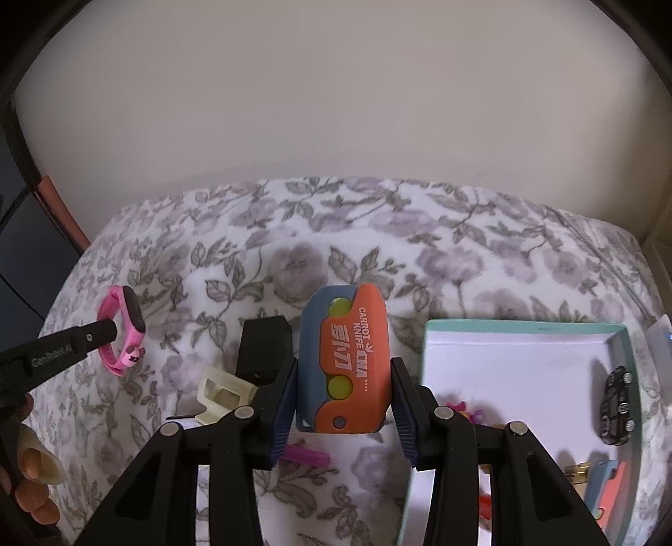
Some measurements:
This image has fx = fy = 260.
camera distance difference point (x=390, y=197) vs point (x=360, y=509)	7.1 inches
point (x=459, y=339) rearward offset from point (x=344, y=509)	2.1 inches
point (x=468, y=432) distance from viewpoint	2.5 inches
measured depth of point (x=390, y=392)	4.1 inches
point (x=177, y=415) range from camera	7.6 inches
